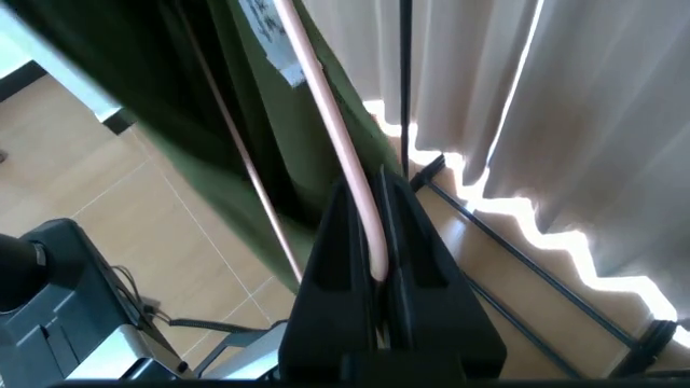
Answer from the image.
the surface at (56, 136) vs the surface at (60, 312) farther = The surface at (56, 136).
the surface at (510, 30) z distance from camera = 69.9 cm.
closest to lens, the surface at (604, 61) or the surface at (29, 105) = The surface at (604, 61).
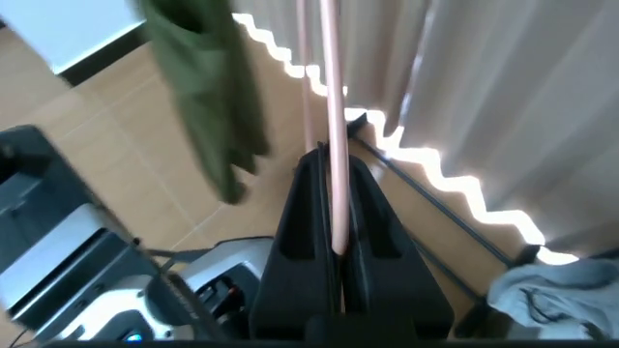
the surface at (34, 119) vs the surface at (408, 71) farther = The surface at (34, 119).
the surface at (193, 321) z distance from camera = 37.5 cm.
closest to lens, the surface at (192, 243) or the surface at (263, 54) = The surface at (192, 243).
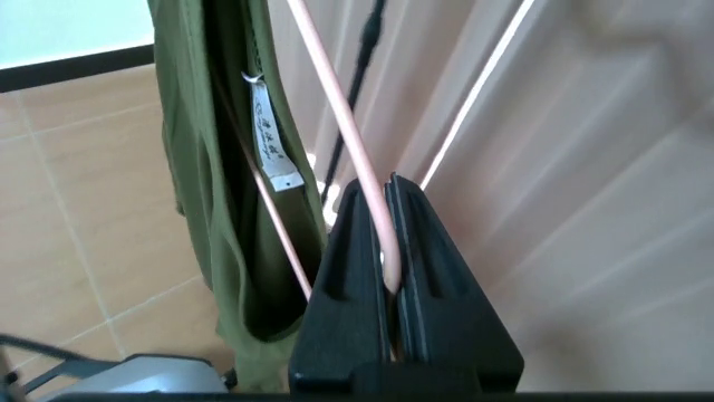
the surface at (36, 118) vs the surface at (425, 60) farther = The surface at (36, 118).
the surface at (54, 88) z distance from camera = 147.9 cm.
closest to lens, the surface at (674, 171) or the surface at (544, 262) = The surface at (674, 171).
